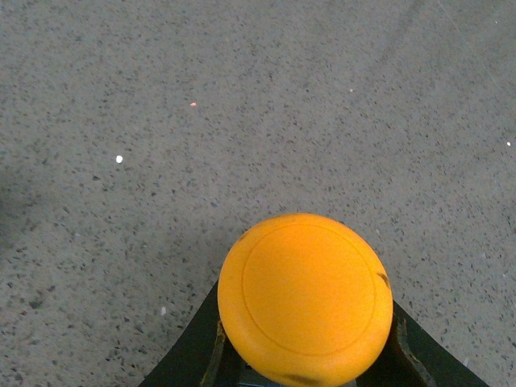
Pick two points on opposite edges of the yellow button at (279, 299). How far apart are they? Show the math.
Actual span: about 3.8 cm
Edges: (218, 299), (392, 299)
Apparent span = 392 - 218 = 174 px
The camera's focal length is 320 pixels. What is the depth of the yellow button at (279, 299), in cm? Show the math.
Distance from the camera = focal length * actual span / apparent span = 320 * 3.8 / 174 = 7.0 cm
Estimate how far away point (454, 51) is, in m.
0.322
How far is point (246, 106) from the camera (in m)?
0.219
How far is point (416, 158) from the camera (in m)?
0.229
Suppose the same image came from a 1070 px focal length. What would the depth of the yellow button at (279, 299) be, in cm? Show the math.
Distance from the camera = focal length * actual span / apparent span = 1070 * 3.8 / 174 = 23.4 cm
